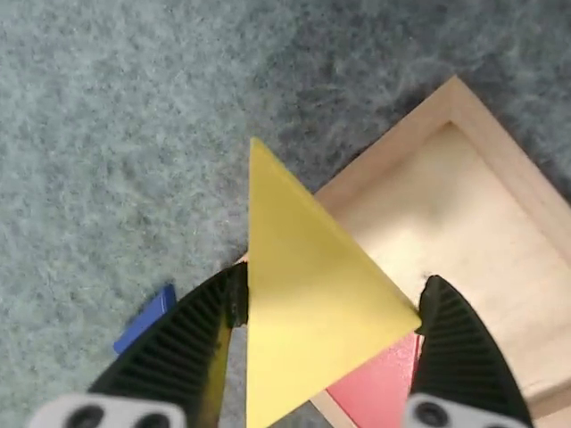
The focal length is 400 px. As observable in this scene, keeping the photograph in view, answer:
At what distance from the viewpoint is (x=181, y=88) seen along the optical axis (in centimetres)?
16.4

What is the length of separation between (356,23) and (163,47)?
7.8 centimetres

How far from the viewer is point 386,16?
132 millimetres

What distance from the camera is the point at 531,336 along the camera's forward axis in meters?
0.143

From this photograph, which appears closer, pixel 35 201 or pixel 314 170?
pixel 314 170

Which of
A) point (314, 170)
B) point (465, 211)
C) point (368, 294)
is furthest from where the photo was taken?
point (314, 170)

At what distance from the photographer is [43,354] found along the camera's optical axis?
247 millimetres

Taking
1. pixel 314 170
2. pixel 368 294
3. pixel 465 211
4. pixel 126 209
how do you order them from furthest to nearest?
pixel 126 209
pixel 314 170
pixel 465 211
pixel 368 294

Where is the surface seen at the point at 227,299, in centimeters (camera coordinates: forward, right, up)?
(10.9, -1.8, -2.3)

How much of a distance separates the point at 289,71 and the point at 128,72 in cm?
7.2

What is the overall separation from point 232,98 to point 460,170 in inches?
3.49

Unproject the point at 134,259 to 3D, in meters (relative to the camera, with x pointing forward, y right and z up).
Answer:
(0.199, -0.079, -0.022)

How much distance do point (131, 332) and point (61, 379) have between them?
0.298 ft

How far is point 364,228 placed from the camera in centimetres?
14.6

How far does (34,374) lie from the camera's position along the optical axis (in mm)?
256

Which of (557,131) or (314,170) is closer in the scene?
(557,131)

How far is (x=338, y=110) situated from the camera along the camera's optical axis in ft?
0.477

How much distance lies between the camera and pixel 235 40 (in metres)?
0.151

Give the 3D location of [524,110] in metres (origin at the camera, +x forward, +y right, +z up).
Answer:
(0.127, 0.072, 0.033)

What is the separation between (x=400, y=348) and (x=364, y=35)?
4.51 inches

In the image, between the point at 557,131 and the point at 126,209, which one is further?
the point at 126,209

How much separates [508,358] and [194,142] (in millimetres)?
148

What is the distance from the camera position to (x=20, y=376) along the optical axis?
26.2cm
